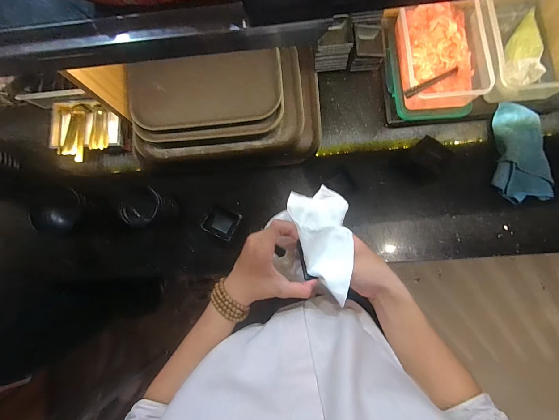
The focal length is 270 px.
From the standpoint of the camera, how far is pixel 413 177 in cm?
58.6

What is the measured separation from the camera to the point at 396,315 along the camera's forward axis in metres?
0.384

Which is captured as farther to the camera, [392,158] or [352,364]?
[392,158]

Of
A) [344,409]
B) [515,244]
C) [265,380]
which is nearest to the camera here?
[344,409]

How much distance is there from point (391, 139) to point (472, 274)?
1144 mm

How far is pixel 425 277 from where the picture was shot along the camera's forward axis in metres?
1.377

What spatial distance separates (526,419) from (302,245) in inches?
70.41

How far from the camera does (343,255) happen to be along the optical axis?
38.1cm

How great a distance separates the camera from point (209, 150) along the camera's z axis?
621 millimetres

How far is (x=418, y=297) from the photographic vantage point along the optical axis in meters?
1.394

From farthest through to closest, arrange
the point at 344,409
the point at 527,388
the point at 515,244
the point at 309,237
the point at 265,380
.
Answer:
the point at 527,388 → the point at 515,244 → the point at 309,237 → the point at 265,380 → the point at 344,409

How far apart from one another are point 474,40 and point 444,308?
1.233 metres

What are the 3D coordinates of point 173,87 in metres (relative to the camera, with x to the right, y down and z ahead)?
(-0.245, -0.284, 0.620)

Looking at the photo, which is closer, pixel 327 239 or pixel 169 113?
pixel 327 239

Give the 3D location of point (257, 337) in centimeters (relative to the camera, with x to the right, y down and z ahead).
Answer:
(-3.0, 17.9, 37.7)

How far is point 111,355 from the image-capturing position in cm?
149.8

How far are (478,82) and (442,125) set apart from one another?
4.94 inches

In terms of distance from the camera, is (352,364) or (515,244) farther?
(515,244)

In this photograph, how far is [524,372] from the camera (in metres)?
1.343

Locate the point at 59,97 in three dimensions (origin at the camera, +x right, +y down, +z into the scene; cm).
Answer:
(-53.7, -27.3, 65.3)

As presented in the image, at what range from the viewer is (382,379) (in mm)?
301

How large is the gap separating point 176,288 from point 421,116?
4.509ft

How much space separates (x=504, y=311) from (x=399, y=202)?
1.268m
